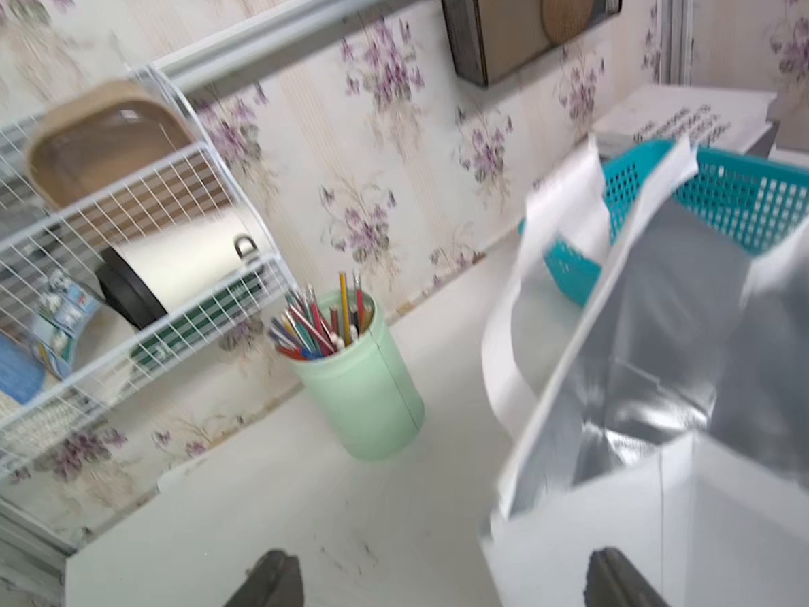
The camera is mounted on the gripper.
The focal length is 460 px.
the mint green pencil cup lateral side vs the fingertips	left
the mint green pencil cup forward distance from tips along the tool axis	30.7 cm
